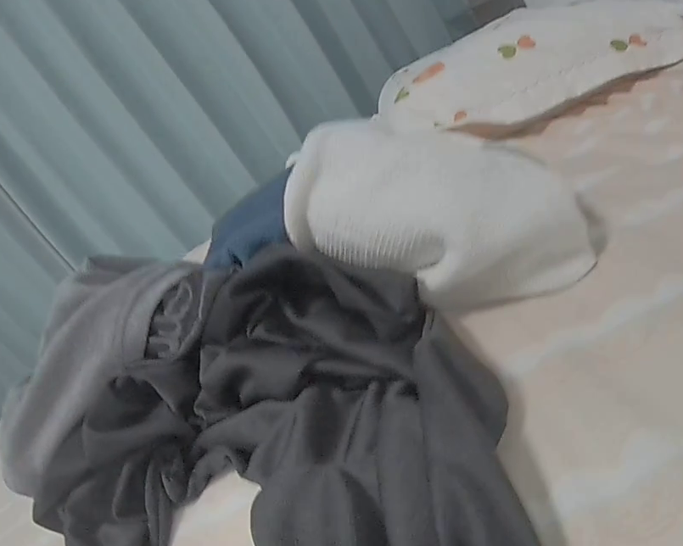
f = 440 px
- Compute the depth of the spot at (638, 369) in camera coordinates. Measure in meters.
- 0.150 meters
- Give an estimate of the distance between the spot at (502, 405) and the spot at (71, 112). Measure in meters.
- 1.729 meters
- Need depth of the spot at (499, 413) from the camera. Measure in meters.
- 0.158 meters
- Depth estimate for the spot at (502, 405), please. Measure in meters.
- 0.161 meters
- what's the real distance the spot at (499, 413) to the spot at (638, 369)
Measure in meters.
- 0.062 meters
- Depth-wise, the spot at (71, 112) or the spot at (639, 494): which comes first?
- the spot at (639, 494)
